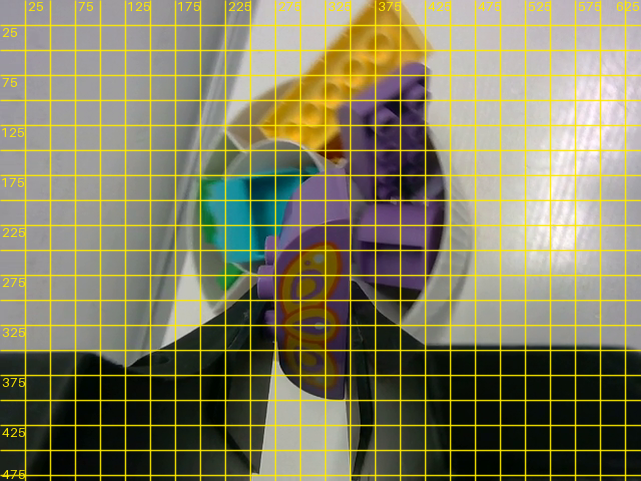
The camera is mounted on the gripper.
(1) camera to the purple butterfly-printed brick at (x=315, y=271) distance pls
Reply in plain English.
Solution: It's 0.095 m away.
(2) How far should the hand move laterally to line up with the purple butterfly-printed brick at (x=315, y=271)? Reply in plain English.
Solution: Maybe 0.004 m to the right.
